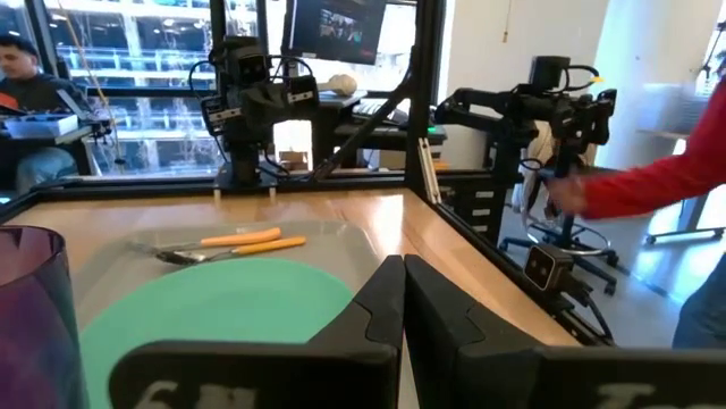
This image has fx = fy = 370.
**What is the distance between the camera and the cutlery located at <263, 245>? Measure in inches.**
21.0

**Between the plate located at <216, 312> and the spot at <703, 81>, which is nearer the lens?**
plate located at <216, 312>

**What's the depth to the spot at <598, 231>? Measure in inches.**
111.3

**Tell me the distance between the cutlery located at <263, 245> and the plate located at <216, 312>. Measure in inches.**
6.2

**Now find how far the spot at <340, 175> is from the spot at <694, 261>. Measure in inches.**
112.7

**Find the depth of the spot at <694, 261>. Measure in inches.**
98.0

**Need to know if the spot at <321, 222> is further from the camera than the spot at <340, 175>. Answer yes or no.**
No.

